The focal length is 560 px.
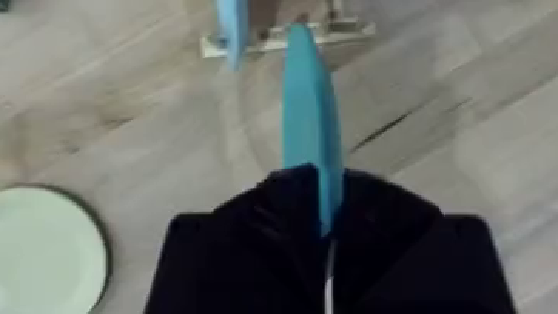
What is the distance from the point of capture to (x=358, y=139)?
1.400ft

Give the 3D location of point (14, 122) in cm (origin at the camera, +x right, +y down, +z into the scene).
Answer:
(-19.5, -2.6, 43.4)

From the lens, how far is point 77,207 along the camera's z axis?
0.432 meters

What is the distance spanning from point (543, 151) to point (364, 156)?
0.139 m

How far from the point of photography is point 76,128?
1.419 ft

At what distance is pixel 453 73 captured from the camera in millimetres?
420

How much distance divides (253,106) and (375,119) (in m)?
0.093

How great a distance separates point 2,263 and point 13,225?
0.101 ft

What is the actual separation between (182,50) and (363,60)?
5.32 inches

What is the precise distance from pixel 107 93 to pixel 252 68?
0.109 metres

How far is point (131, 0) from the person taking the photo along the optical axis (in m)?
0.424

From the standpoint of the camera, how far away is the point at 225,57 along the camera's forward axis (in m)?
0.420

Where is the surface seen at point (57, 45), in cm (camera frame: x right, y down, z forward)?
(-16.2, -8.3, 42.8)

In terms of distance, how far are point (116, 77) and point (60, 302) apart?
17.4 cm

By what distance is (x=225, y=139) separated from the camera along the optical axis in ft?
1.410

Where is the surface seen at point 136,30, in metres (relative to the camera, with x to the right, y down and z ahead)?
(-0.105, -0.095, 0.425)

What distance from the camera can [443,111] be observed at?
42.3cm

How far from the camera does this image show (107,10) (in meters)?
0.425
